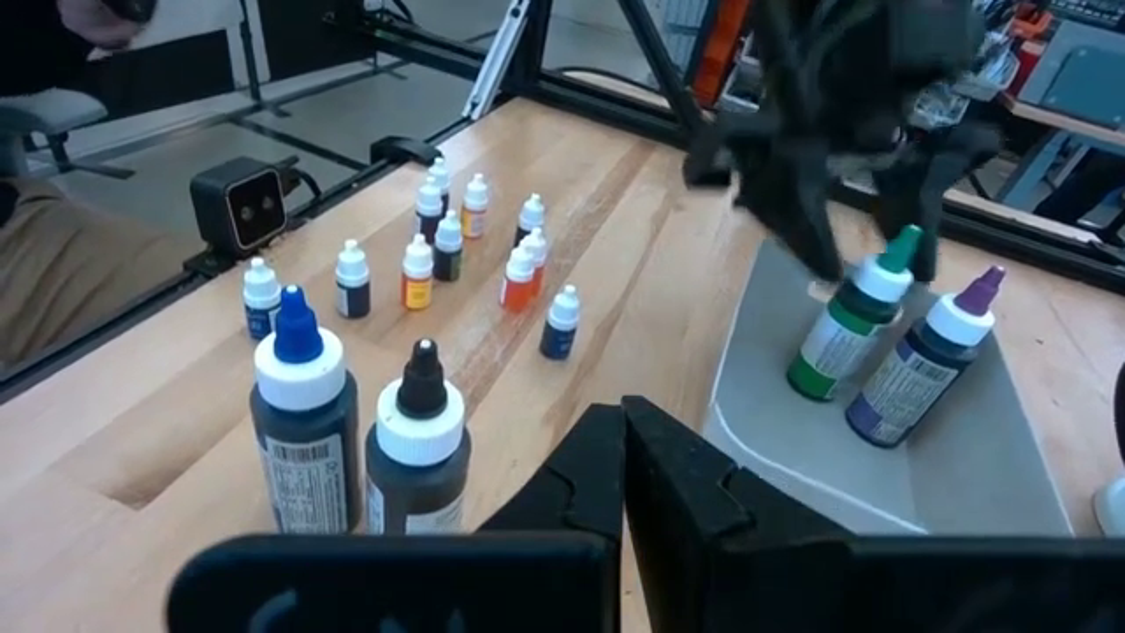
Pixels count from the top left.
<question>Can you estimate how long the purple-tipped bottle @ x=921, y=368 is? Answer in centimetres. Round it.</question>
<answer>12</answer>
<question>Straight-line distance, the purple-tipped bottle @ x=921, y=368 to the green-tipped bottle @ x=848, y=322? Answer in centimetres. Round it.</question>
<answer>4</answer>
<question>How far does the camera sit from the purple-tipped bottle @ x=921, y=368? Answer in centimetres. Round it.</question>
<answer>30</answer>
